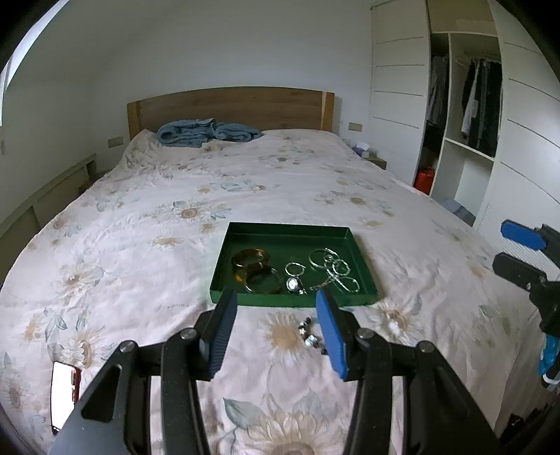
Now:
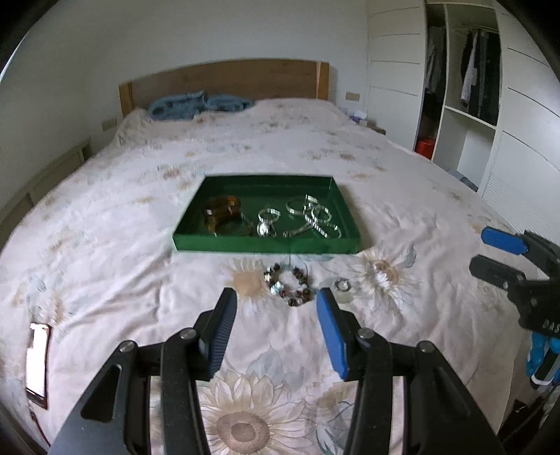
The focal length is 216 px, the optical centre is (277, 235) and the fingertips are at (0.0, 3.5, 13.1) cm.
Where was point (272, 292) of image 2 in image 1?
[307, 344]
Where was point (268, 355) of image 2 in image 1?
[309, 397]
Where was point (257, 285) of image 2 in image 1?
[293, 338]
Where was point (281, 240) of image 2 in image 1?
[309, 295]
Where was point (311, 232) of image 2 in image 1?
[333, 285]
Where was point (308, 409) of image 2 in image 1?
[343, 434]
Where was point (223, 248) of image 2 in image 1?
[257, 303]
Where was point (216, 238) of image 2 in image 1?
[250, 294]
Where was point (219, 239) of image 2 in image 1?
[254, 295]
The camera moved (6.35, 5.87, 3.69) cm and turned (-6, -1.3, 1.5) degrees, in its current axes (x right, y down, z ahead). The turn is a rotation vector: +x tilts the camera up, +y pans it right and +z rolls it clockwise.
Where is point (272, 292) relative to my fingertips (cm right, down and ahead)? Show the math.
Same point in image 1: (307, 344)
Lens distortion: too large to triangulate
Depth by eye ≈ 27.5 cm
Right of the camera ≈ -0.6 cm
Down from the camera ≈ 7.5 cm
From the fingertips = (right, down, depth) - fingertips = (-0.6, 7.5, 27.5) - (0.0, 3.5, 13.1) = (-0.6, 4.0, 14.4) cm
Would closing now pinch that exact spot? no
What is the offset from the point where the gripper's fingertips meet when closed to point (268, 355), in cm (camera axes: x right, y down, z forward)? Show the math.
Same point in image 1: (309, 397)
Lens distortion: too large to triangulate
Depth by eye ≈ 21.0 cm
Right of the camera ≈ -0.9 cm
Down from the camera ≈ 13.2 cm
From the fingertips = (right, down, depth) - fingertips = (-0.9, 13.2, 21.0) - (0.0, 3.5, 13.1) = (-0.9, 9.7, 7.9) cm
Would closing now pinch that exact spot? no
